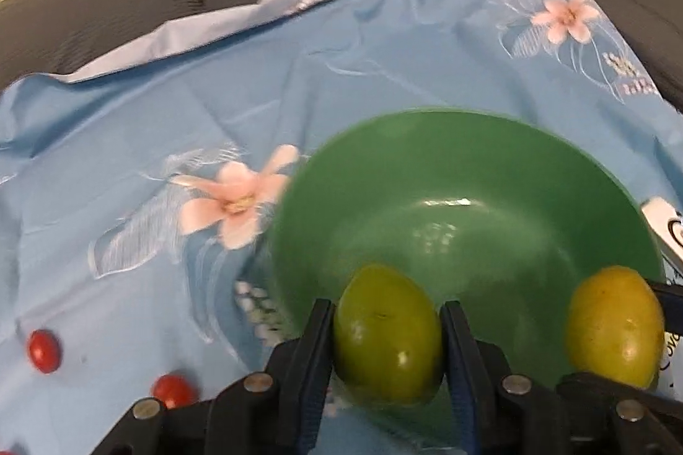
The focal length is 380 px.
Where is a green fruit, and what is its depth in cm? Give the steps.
Position in the image: (386, 324)
Edge pixels: (334, 334), (440, 334)
Span in pixels = 440 − 334 = 106 px
Real span ≈ 2.9 cm
Depth = focal length × real span ÷ span in pixels = 380 × 2.9 ÷ 106 = 10.4 cm
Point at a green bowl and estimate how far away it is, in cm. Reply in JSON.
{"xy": [496, 215], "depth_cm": 27.2}
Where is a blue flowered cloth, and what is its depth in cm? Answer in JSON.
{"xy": [97, 206], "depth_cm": 26.0}
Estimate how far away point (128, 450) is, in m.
0.05
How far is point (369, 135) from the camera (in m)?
0.23
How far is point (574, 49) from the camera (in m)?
0.49
